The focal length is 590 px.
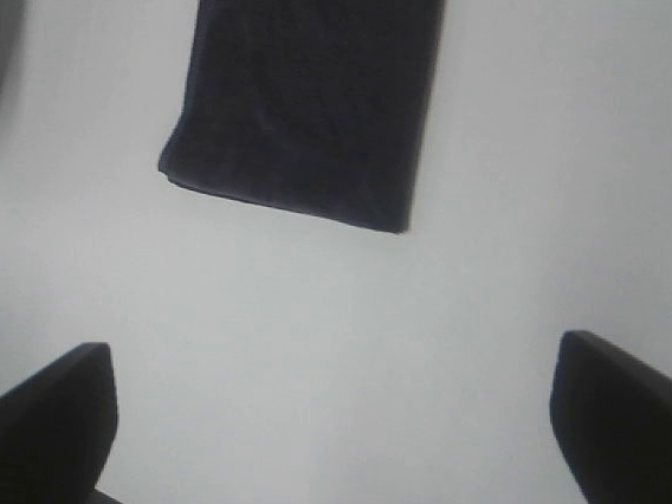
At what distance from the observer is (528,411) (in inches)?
11.79

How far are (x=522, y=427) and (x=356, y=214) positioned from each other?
13.9cm

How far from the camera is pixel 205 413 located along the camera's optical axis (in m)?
0.371

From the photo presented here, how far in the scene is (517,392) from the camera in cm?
30.1

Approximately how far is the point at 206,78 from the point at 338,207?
0.414ft

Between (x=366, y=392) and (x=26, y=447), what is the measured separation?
255 mm

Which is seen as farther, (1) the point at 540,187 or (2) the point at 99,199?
(2) the point at 99,199

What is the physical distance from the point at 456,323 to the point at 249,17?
224 mm

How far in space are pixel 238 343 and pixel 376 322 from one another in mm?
90

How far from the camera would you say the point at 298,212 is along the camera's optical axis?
1.151 feet

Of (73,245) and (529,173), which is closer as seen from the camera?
(529,173)

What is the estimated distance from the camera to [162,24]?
394mm

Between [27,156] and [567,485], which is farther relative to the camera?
[27,156]

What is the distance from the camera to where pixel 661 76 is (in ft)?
0.923

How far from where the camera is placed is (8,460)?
84mm

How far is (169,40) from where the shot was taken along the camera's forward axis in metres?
0.391

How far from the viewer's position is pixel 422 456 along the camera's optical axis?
1.045 feet

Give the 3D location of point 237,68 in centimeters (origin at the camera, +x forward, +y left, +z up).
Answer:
(36.7, 6.2, 11.6)

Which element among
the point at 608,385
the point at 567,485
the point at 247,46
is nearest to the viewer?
the point at 608,385

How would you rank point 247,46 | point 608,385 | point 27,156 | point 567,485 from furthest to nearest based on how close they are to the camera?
point 27,156 → point 247,46 → point 567,485 → point 608,385

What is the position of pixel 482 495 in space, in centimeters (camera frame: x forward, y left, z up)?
(30.7, -7.3, -12.2)

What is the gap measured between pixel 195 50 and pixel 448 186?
7.50 inches

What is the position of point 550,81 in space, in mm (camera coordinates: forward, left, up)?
(300, -109, 87)
